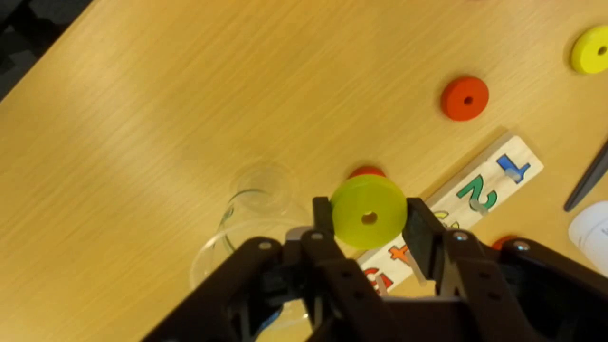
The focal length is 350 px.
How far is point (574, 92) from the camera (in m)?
0.301
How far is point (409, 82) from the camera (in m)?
0.279
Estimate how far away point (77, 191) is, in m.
0.293
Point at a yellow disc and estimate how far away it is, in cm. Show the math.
Pixel: (368, 228)
Endpoints: (340, 185), (394, 238)
Size in pixels = sqrt((394 - 340)^2 + (238 - 185)^2) = 76 px
True size: about 3.6 cm
Distance = focal length * true size / size in pixels = 350 * 3.6 / 76 = 16.6 cm
